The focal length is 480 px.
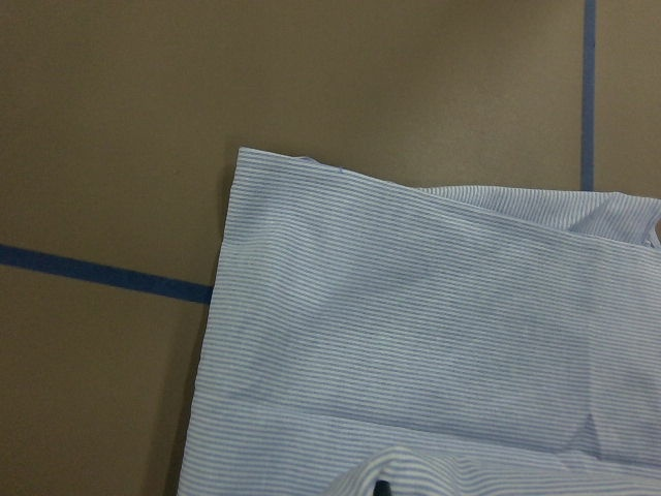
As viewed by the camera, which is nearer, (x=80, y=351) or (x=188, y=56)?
(x=80, y=351)

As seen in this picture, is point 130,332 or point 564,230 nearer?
point 130,332

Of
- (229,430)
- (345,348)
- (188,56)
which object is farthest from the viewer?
(188,56)

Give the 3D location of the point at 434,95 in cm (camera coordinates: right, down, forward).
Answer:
(6.6, -9.9, 30.6)

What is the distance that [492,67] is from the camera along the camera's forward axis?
0.321 m

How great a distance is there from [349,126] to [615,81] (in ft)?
0.670

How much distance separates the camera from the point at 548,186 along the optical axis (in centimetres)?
30.5

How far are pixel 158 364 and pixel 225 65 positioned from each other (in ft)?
0.544

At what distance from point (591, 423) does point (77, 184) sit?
29.7cm

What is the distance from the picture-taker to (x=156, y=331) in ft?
0.755

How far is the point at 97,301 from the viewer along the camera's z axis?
229 mm

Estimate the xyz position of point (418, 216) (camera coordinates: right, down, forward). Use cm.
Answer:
(4.7, -1.9, 26.0)

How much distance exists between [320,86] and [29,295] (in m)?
0.188

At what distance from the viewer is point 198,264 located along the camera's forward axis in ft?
0.790

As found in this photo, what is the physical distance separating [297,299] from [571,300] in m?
0.160

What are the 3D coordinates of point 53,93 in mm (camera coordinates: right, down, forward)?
(-144, -82, 248)

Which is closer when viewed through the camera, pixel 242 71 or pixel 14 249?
pixel 14 249

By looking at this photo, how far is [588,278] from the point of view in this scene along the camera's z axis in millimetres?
282

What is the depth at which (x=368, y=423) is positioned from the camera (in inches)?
9.18

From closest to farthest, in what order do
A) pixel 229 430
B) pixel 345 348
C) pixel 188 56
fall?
pixel 229 430 < pixel 345 348 < pixel 188 56

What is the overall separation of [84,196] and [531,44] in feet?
0.985

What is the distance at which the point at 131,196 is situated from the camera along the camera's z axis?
243 millimetres

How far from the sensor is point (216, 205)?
9.85 inches
